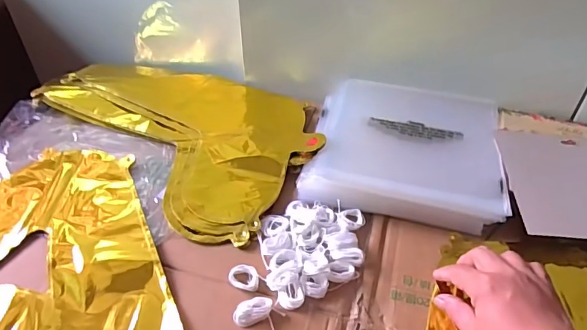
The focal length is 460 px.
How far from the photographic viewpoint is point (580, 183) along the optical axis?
0.536 metres

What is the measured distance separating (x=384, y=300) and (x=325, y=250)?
76mm

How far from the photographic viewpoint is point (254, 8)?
0.655m

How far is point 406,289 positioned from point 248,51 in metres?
0.407

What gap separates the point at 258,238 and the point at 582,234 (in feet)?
1.102

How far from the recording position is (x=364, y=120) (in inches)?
23.83

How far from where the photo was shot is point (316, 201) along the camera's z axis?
0.522 metres

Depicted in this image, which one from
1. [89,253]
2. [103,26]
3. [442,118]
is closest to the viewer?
[89,253]

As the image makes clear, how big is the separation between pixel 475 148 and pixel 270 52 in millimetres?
318

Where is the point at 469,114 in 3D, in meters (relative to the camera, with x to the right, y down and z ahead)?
(0.239, -0.068, 0.628)

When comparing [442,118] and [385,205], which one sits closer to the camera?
[385,205]

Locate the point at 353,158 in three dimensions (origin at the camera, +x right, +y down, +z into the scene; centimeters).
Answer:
(7.0, -0.7, 54.3)

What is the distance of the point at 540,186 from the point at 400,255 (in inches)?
7.30

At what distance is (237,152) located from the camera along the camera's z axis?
587 millimetres

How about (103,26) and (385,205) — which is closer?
(385,205)

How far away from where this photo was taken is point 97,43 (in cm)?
89.4

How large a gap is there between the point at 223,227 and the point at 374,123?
24.1 centimetres

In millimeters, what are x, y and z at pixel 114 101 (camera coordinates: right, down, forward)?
(-259, -91, 670)

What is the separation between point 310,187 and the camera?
1.703 ft

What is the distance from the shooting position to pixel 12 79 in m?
1.159

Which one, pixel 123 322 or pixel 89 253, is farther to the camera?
pixel 89 253

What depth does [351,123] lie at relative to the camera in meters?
0.598

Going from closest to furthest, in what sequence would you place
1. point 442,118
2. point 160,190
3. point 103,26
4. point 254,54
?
point 160,190 < point 442,118 < point 254,54 < point 103,26
